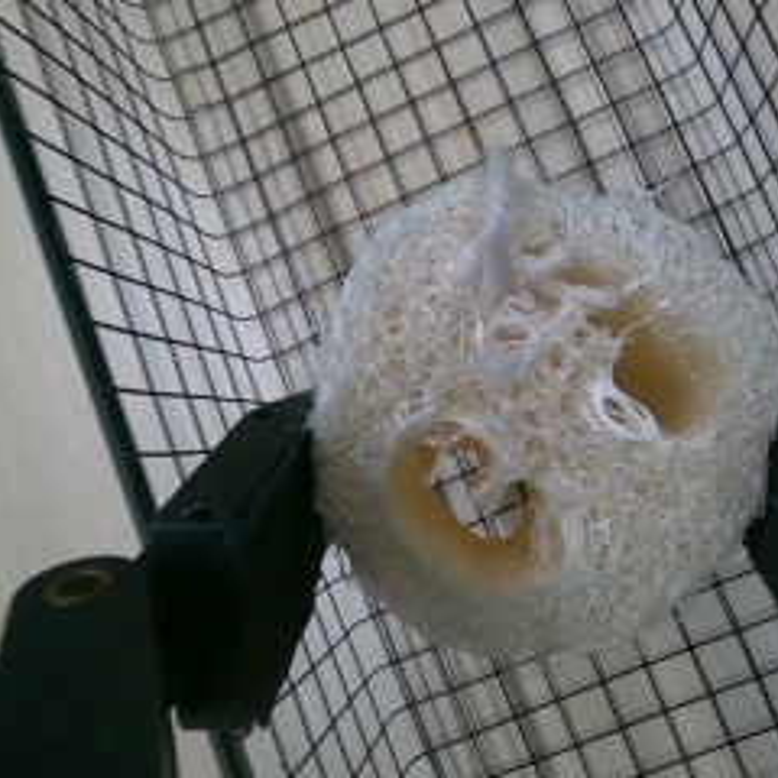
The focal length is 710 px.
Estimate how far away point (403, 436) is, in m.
0.073
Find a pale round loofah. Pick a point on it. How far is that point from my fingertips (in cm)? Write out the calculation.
Where the fingertips would meet: pixel (524, 429), depth ≈ 11.2 cm
Pale round loofah: pixel (552, 345), depth ≈ 7.1 cm
Ahead = object depth − fingertip depth = 7.1 − 11.2 = -4.1 cm
Right of the fingertips ≈ 0.0 cm
Down from the fingertips ≈ -1.1 cm
Straight-line distance = √(ahead² + right² + down²) = √((-4.1)² + 0.0² + (-1.1)²) = 4.2 cm
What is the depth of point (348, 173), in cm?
20.4
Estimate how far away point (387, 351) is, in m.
0.072
